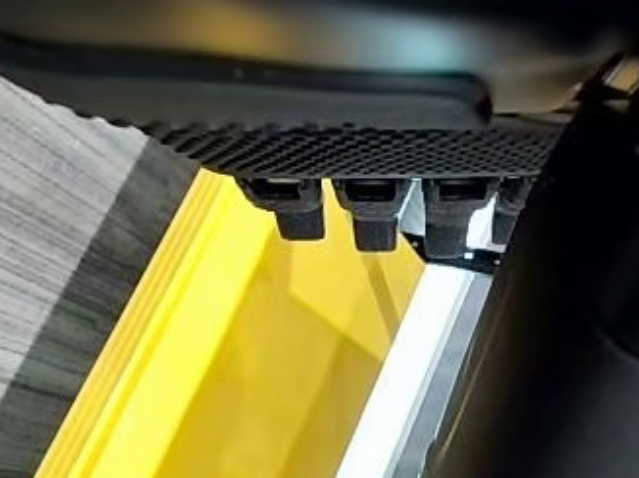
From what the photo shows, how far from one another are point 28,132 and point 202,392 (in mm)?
320

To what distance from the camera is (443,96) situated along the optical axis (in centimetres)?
6.1

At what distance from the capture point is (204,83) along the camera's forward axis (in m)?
0.065

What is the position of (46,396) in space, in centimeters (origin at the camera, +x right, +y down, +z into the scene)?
(-31.5, 18.8, 74.4)

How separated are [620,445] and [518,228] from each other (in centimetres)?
2.6

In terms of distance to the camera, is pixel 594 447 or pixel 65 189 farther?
pixel 65 189

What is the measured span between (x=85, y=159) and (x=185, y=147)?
2.200 feet

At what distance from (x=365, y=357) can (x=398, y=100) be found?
0.843 meters

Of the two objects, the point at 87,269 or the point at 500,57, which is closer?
the point at 500,57

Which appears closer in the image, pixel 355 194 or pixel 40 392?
pixel 355 194

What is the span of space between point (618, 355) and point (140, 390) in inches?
23.75

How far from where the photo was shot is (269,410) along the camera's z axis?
0.752 m

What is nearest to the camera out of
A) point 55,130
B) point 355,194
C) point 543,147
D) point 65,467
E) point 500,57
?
point 500,57

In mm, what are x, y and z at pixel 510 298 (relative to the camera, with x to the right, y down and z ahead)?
(21, 7, 63)

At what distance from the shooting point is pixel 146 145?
0.772 m

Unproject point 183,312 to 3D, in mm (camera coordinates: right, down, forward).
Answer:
(-134, 76, 623)

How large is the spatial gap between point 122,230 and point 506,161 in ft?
2.383

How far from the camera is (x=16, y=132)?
2.189 ft

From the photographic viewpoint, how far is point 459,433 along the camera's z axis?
7.2cm

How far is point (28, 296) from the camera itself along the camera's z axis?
27.86 inches

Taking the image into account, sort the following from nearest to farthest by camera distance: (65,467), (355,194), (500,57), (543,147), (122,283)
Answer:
(500,57) < (543,147) < (355,194) < (65,467) < (122,283)

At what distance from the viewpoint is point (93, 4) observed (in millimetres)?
58

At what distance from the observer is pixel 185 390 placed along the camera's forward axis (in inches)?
25.46
